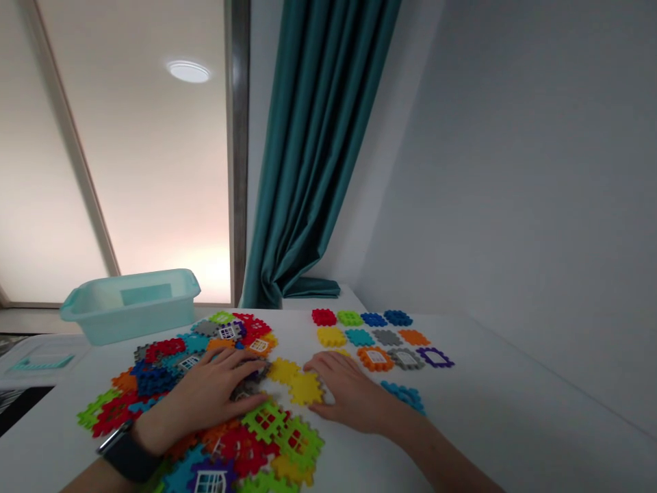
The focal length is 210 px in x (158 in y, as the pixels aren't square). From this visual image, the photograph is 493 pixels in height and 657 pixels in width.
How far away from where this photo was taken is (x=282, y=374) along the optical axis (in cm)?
38.3

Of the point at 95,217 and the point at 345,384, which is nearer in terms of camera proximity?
the point at 345,384

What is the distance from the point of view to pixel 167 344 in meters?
0.369

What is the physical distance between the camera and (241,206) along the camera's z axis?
0.982 metres

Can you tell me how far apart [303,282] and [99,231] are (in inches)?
48.05

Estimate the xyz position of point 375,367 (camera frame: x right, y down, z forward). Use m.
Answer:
(0.082, 0.304, 0.443)

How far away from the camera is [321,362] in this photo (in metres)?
0.355

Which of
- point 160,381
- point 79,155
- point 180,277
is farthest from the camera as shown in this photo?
point 79,155

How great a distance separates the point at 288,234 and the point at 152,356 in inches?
29.90

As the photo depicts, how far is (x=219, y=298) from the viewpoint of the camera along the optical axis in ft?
4.478

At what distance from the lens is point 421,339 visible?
57.7cm

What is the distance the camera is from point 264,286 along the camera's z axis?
113.5 centimetres

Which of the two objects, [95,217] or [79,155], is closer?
[79,155]

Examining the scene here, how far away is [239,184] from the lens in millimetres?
924

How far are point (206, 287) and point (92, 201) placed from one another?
2.980 ft

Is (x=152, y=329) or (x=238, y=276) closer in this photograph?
(x=152, y=329)

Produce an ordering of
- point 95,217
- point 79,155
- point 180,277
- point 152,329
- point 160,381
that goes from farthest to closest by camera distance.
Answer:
point 95,217 → point 79,155 → point 180,277 → point 152,329 → point 160,381

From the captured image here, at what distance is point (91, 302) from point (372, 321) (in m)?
0.698

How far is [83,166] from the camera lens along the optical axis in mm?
731

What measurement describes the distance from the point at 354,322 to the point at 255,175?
0.878 m

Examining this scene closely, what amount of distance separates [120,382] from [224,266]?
1.061 meters

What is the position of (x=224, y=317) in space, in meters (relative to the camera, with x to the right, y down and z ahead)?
(-0.263, 0.243, 0.498)

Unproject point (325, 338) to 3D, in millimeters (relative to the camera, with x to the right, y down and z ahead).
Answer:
(-11, 267, 482)
